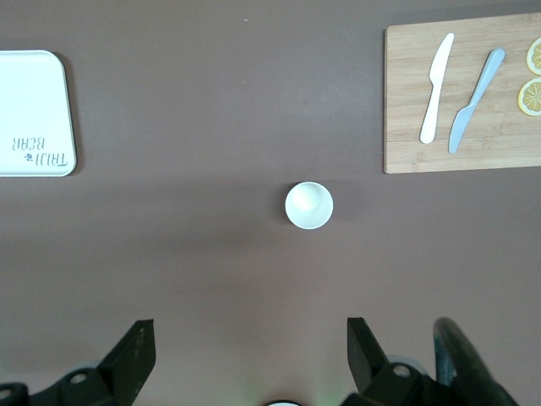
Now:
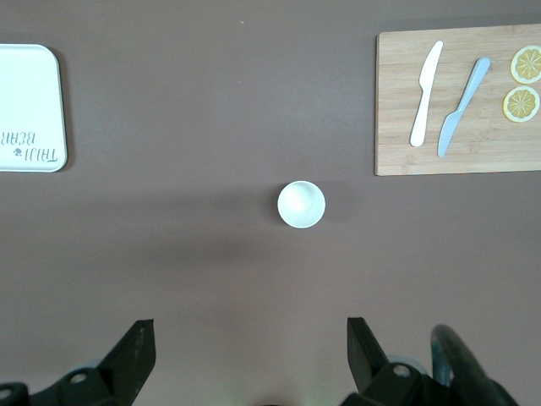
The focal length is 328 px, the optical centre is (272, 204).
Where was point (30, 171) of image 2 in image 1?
[40, 176]
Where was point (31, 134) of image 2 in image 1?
[41, 139]
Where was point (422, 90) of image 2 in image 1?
[432, 85]
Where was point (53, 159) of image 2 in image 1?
[63, 163]
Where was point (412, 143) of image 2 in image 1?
[422, 140]
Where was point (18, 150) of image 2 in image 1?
[29, 156]
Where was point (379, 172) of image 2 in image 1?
[388, 170]
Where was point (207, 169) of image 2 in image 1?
[214, 170]
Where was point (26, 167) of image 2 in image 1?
[37, 171]
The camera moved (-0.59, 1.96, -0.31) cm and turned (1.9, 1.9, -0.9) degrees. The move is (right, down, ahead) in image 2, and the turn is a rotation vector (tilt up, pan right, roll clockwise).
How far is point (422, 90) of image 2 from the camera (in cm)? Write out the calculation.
In image 1: (432, 85)
Lens distortion: small
With the camera's turn undone = (432, 85) rotated by (-1.9, -1.9, 0.9) degrees = (419, 101)
Disparity in y = 101 - 90 = 11 px
Pixels from centre = 101 - 204 = -103 px
Depth = (focal length * move down - pixels from centre * move ahead) / disparity = (328 * 1.96 - (-103) * (-0.31)) / 11 = (642.88 - 31.93) / 11 = 610.95 / 11 = 55.5 cm
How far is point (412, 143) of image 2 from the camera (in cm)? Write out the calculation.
In image 1: (422, 140)
Lens distortion: small
With the camera's turn undone = (422, 140) rotated by (-1.9, -1.9, 0.9) degrees = (409, 154)
Disparity in y = 154 - 143 = 11 px
Pixels from centre = 154 - 204 = -50 px
Depth = (focal length * move down - pixels from centre * move ahead) / disparity = (328 * 1.96 - (-50) * (-0.31)) / 11 = (642.88 - 15.5) / 11 = 627.38 / 11 = 57.0 cm
